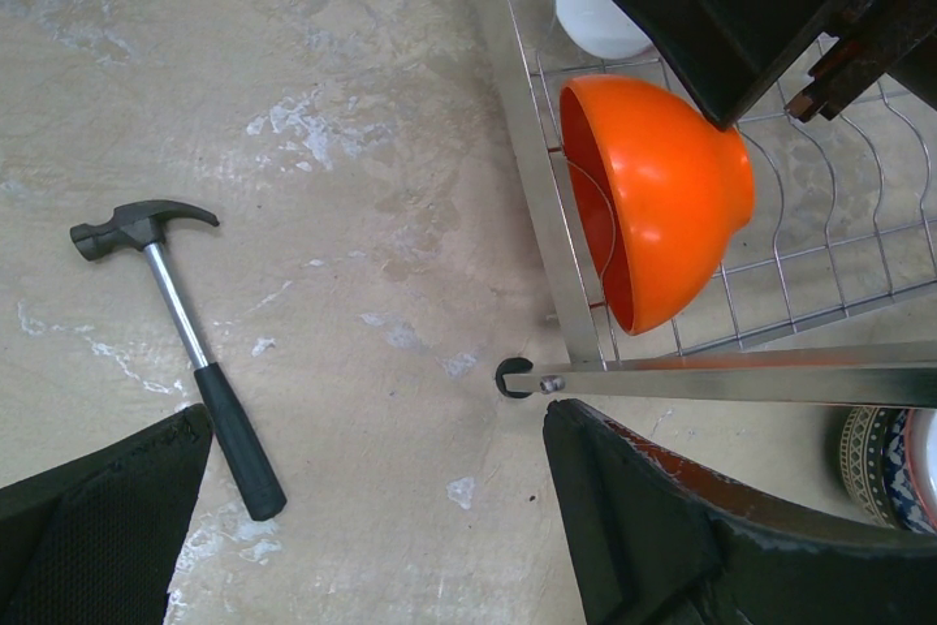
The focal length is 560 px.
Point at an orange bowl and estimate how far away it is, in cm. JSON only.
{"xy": [648, 152], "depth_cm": 21.3}
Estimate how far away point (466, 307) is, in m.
0.32
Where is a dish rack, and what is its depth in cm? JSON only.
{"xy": [843, 250], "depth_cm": 38.4}
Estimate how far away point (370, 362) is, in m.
0.30
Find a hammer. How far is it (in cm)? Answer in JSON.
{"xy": [134, 227], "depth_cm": 26.4}
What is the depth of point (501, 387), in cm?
31.6
